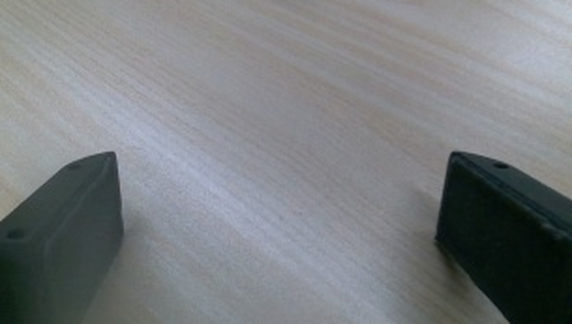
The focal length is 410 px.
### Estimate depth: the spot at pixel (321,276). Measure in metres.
0.099 m

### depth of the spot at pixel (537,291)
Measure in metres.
0.071 m

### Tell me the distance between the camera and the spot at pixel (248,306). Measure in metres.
0.094 m

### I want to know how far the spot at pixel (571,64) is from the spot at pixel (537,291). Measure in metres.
0.097 m

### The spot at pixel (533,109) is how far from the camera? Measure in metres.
0.127 m

